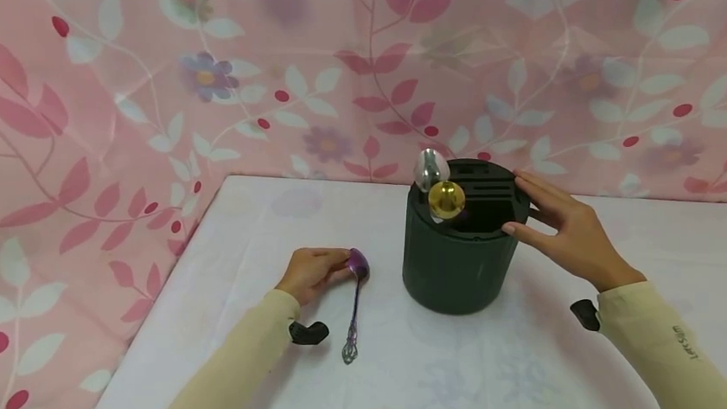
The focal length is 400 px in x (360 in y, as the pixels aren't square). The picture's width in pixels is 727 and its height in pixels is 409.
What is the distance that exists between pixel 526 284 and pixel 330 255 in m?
0.312

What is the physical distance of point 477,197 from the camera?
48.5 centimetres

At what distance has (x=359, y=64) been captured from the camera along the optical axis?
0.598 meters

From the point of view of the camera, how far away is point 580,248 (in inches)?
16.29

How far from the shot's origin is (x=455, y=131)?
2.212 feet

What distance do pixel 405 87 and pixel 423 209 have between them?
0.819ft

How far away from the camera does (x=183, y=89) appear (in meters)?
0.677

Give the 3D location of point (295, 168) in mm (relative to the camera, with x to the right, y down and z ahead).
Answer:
(-137, -79, 822)

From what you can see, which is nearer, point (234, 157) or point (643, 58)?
point (643, 58)

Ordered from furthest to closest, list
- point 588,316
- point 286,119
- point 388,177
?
1. point 388,177
2. point 286,119
3. point 588,316

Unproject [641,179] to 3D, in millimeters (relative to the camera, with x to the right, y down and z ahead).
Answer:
(495, -49, 699)

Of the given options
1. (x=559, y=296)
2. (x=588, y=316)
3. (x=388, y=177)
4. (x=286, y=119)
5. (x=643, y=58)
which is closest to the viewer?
(x=588, y=316)

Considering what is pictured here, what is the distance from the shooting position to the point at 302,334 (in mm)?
519

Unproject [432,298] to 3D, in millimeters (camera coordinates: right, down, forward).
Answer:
(102, 154, 585)

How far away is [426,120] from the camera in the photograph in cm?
66.9

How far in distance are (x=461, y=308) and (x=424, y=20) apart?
1.432 feet

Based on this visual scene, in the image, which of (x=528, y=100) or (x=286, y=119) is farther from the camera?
(x=286, y=119)

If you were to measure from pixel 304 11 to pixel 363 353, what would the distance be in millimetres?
529

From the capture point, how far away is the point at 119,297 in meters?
0.588

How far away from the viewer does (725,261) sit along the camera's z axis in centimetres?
62.1

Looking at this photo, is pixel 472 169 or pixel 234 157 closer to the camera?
pixel 472 169

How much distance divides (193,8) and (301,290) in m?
0.458

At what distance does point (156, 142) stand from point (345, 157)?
1.032 ft
